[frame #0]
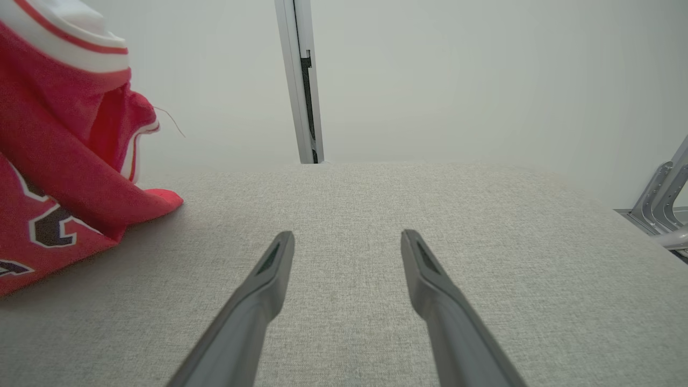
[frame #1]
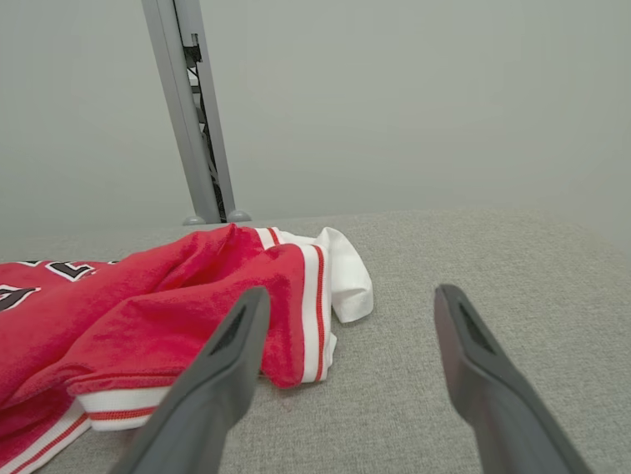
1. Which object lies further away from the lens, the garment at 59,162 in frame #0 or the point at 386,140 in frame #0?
the point at 386,140 in frame #0
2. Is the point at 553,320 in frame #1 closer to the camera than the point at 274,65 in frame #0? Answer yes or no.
yes
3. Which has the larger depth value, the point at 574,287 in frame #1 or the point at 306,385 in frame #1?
the point at 574,287 in frame #1
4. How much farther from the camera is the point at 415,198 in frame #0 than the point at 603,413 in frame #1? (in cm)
11.1 cm
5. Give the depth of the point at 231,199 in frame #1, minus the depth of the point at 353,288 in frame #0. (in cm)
45.6 cm
